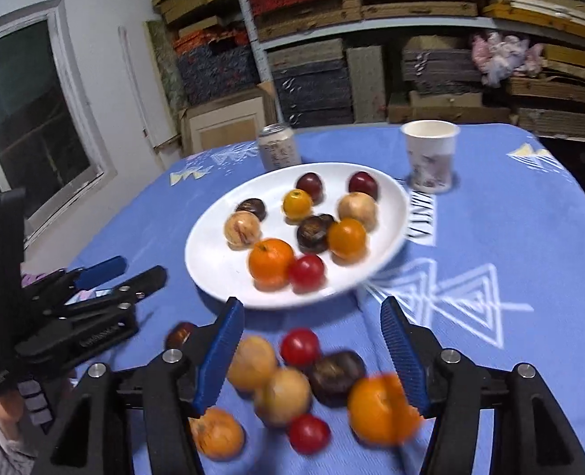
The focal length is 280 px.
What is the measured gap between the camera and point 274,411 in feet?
0.479

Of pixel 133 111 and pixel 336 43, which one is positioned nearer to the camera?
pixel 336 43

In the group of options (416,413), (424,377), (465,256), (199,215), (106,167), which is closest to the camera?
(424,377)

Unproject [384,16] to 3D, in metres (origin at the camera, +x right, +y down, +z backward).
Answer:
(0.384, -0.976, -0.878)

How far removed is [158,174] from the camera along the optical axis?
4.926ft

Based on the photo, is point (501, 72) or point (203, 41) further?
point (203, 41)

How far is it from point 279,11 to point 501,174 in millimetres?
1259

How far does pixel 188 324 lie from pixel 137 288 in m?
0.076

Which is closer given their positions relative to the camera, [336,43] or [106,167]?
[336,43]

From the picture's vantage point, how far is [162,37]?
4.117 ft

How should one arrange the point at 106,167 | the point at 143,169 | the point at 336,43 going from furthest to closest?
the point at 143,169
the point at 106,167
the point at 336,43

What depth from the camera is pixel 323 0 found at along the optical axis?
90.0 cm

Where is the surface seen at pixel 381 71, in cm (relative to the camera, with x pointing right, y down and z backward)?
(41.2, -79.1, -109.5)

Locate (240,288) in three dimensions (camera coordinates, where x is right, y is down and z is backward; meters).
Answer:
(-0.053, 0.051, -0.272)

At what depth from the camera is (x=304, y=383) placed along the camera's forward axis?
0.159m

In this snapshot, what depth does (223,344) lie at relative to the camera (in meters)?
0.091

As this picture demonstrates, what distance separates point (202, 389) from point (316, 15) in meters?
1.395

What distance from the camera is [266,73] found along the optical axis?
126.7 cm

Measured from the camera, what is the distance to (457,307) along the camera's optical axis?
193mm

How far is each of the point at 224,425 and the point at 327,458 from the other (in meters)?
0.069

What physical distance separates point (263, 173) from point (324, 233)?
0.903ft

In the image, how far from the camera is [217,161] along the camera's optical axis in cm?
63.4

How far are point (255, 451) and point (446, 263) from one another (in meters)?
0.230
